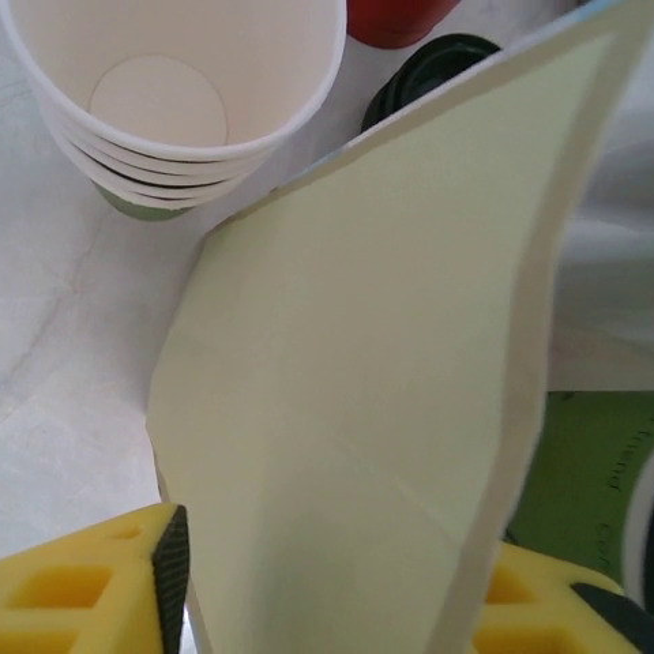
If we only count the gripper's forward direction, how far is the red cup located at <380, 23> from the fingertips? The approach depth from the fingertips to the red cup located at <380, 23> is about 28.9 cm.
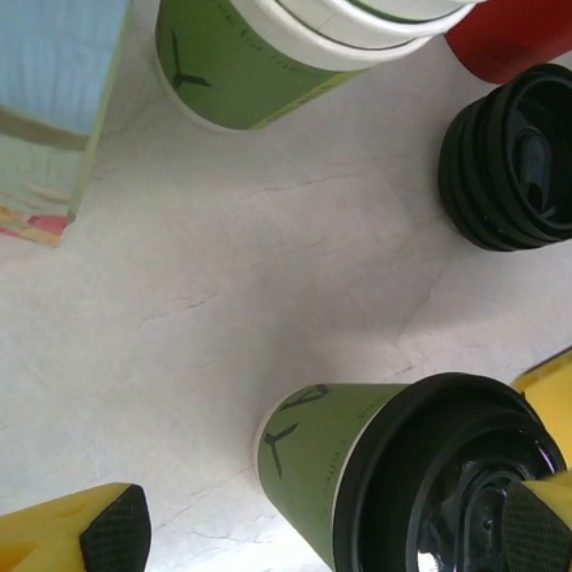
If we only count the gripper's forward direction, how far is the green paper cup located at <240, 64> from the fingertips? The approach depth from the fingertips to the green paper cup located at <240, 64> is about 11.8 cm.
